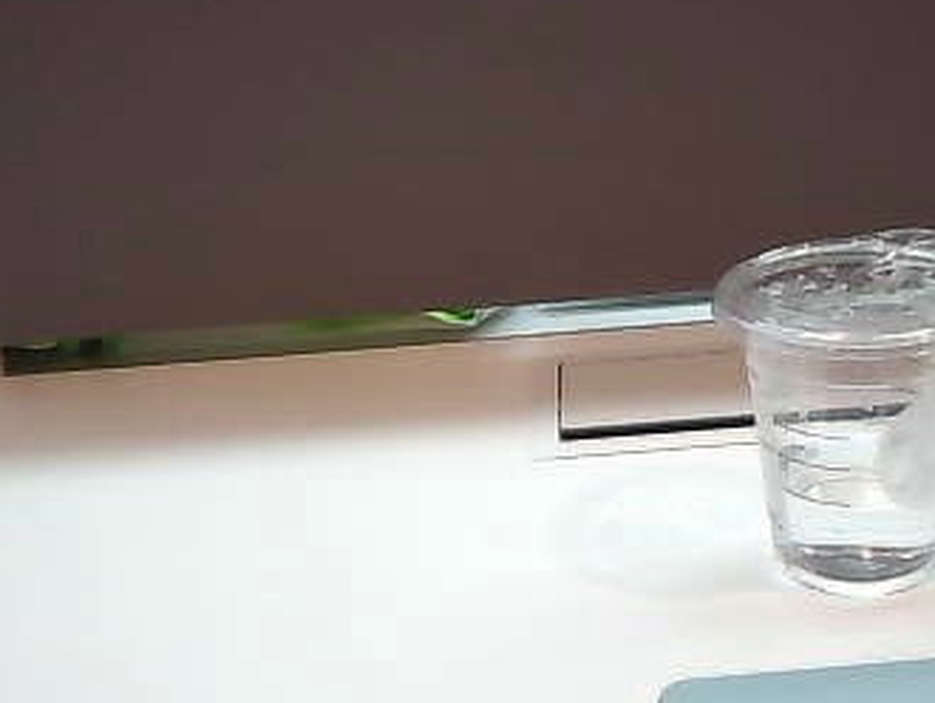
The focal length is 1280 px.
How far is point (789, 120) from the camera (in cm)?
64.2
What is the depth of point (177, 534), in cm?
53.0
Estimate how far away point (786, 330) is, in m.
0.409
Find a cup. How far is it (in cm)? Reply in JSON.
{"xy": [857, 330], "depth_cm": 40.3}
